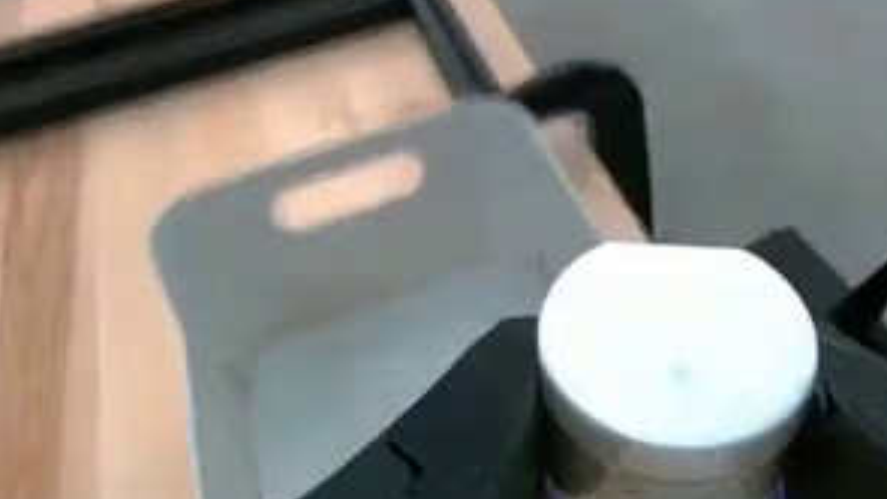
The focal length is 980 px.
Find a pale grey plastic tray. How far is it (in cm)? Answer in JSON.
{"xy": [335, 311], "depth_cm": 38.7}
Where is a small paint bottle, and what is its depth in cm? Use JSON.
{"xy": [675, 323], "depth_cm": 9.2}
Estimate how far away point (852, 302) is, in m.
0.778
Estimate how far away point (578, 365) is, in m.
0.087
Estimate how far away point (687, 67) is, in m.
1.943
